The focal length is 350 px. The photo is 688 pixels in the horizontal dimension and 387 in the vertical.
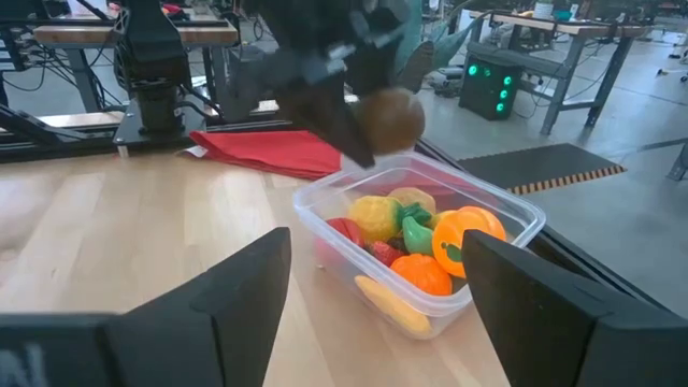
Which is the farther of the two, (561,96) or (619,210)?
(561,96)

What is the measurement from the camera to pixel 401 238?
33.7 centimetres

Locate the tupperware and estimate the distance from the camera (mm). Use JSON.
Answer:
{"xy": [505, 210], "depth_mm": 331}

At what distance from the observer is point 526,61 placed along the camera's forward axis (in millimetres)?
2949

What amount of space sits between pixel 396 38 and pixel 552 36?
3.302 metres

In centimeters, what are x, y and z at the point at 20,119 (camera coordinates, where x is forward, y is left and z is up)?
(45.4, 42.3, 9.1)

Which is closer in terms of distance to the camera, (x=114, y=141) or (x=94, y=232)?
(x=94, y=232)

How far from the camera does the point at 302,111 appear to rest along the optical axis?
25.1cm

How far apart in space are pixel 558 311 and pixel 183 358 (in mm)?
66

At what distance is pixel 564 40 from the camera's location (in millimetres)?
2892

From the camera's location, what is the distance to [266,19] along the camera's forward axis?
0.240m

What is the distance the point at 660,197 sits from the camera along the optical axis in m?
2.140

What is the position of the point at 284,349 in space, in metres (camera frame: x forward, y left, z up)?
(0.258, 0.043, -0.119)

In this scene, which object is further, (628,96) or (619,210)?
(628,96)

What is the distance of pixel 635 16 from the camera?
273.8 centimetres

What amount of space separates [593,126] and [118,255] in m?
3.759

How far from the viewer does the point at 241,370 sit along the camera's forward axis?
2.78 inches

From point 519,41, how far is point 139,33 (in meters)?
3.565
